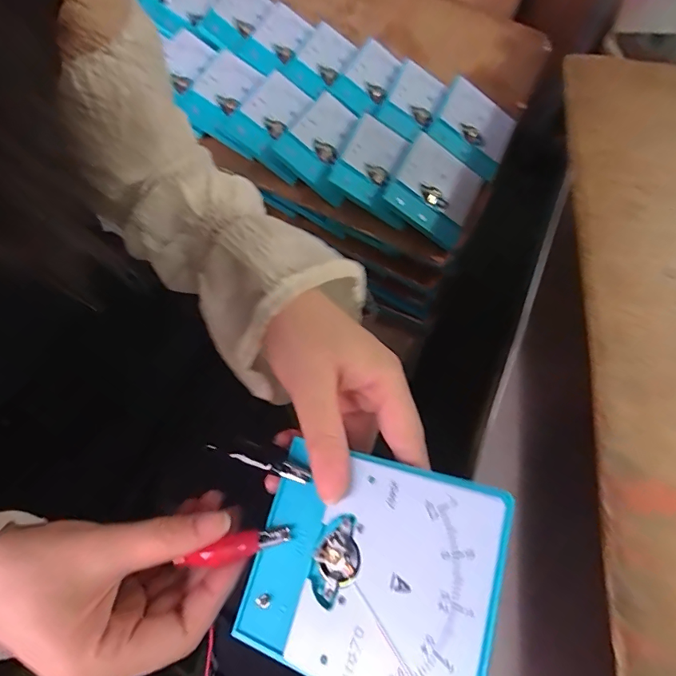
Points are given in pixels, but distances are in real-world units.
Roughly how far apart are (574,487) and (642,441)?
0.334ft

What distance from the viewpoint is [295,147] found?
50.4 cm

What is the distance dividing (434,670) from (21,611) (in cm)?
17.9

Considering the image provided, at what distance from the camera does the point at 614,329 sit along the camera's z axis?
0.241m

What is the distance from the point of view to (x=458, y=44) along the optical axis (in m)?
0.665

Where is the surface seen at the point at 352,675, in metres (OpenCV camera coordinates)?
(0.006, 0.141, 0.186)

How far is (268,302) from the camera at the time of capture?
0.761 feet

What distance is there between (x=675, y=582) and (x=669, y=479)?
4.5cm

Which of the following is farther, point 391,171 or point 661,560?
point 391,171

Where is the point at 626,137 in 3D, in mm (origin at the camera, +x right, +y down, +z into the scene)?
(196, -136, 303)

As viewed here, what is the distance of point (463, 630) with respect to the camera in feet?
0.586

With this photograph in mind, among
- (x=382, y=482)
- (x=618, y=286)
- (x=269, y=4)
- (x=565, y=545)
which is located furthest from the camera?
(x=269, y=4)

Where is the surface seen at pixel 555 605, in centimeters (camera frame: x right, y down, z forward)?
(13.7, 16.9, 28.1)

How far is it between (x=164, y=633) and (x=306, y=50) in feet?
2.042

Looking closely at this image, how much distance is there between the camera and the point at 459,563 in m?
0.187

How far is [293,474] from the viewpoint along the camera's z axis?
0.760 feet

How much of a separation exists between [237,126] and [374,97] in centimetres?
17.4

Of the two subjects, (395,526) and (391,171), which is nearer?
(395,526)

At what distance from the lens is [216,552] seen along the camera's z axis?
0.228m

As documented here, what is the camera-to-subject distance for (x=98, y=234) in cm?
40.5

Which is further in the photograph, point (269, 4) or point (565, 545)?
point (269, 4)

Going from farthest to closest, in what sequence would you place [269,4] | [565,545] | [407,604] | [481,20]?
[481,20] → [269,4] → [565,545] → [407,604]

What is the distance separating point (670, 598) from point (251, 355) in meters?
0.218
